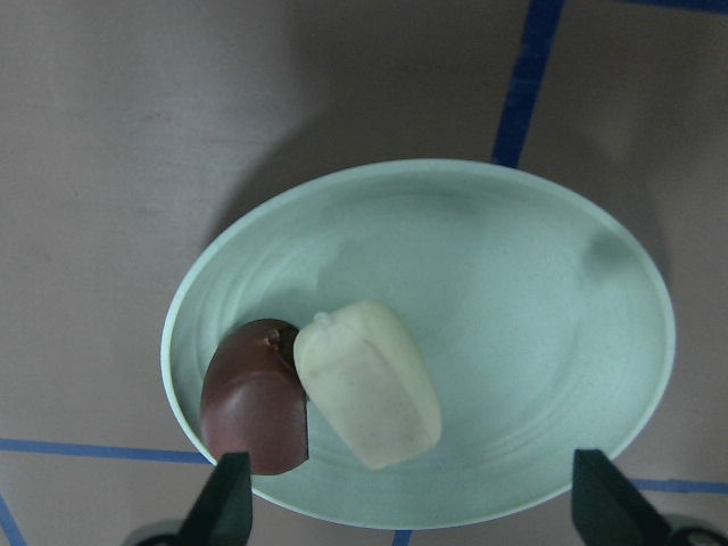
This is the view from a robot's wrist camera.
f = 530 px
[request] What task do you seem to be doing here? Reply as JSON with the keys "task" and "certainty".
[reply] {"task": "picking up or placing items on an oval plate", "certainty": "medium"}
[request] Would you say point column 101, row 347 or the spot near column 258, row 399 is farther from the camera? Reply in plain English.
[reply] Of point column 101, row 347 and the spot near column 258, row 399, the one with the larger depth is point column 101, row 347.
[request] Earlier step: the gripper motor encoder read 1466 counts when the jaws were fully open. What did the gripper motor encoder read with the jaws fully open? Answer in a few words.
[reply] 1466 counts
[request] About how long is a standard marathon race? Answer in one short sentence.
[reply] A standard marathon is about 42.2 kilometres long.
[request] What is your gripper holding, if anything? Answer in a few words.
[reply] Nothing that can be seen
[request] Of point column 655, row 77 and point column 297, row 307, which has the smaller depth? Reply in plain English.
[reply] Of the two, point column 655, row 77 and point column 297, row 307, the one nearest the camera is point column 655, row 77.
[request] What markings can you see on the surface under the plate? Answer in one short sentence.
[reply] The surface is marked with straight blue lines.
